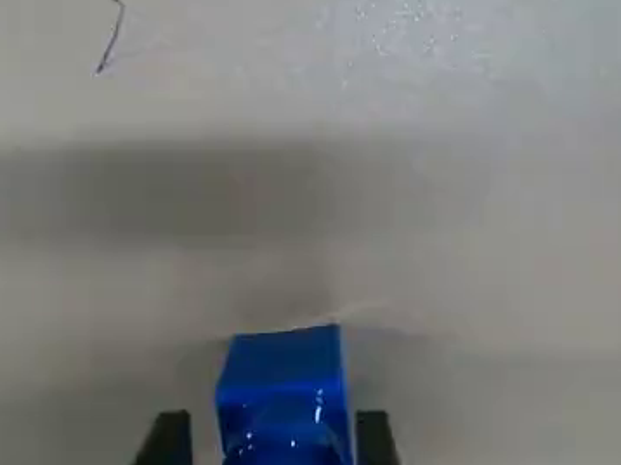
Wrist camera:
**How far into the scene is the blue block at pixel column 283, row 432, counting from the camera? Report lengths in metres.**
0.139 metres

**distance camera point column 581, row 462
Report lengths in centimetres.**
19.8 centimetres

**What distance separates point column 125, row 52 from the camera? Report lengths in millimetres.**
178 millimetres

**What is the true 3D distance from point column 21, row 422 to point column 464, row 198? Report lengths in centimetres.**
14.3 centimetres

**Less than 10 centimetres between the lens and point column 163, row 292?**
no

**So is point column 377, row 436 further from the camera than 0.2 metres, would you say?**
no

